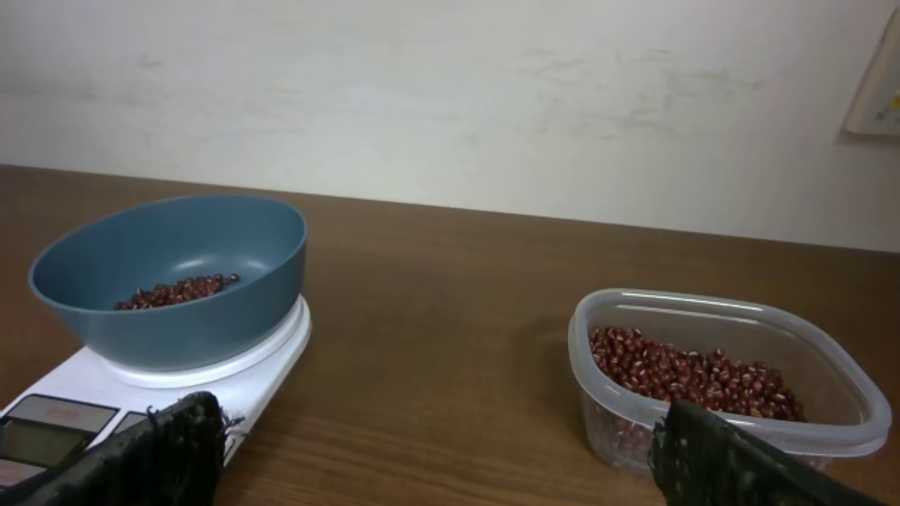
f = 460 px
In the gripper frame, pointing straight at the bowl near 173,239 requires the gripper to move down.
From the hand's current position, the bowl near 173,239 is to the left.
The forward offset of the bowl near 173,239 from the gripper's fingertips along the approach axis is 0.276 m.
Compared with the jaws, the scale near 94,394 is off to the left.
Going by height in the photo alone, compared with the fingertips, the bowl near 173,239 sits higher.
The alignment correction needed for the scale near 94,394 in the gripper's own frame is 0.232 m to the left and 0.138 m down.
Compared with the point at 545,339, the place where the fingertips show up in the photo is lower.
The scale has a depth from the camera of 0.298 m.
